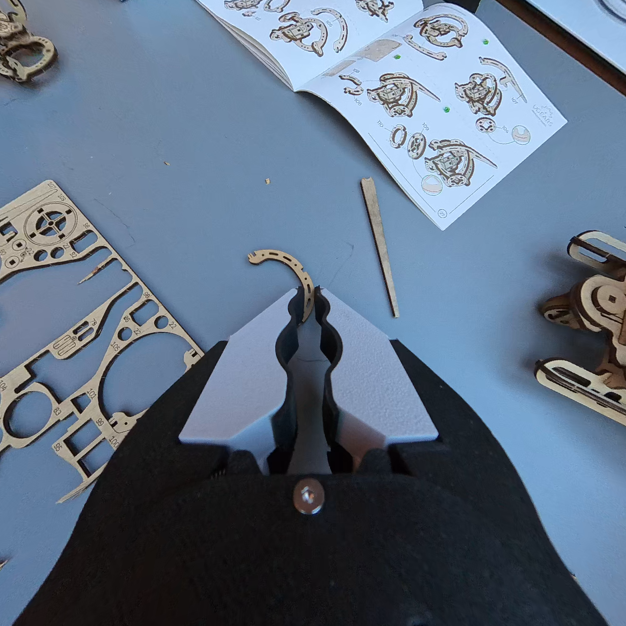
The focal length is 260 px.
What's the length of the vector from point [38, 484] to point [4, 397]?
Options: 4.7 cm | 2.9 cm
4.7 cm
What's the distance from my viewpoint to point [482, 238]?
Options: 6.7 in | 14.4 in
6.7 in
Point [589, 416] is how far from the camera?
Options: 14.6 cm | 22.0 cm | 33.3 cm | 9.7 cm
14.6 cm
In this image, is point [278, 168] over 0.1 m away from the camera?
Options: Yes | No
Yes
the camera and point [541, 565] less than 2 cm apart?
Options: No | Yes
No
